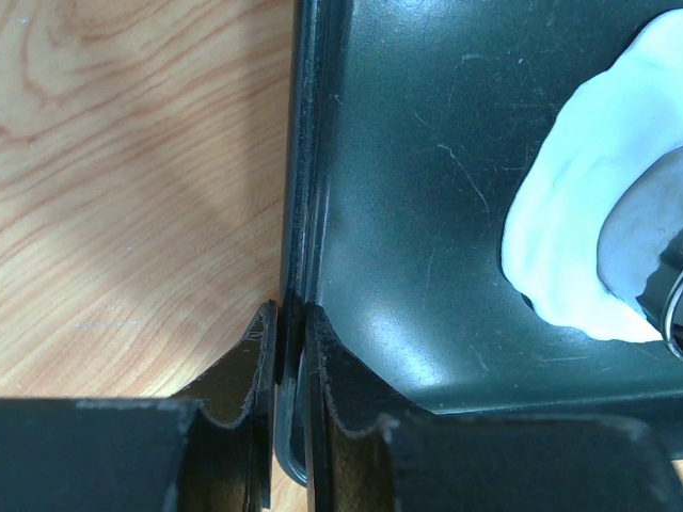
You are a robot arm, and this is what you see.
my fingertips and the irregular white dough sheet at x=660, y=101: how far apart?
0.128 metres

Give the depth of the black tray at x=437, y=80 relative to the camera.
0.125 metres

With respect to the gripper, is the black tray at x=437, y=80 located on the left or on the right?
Right

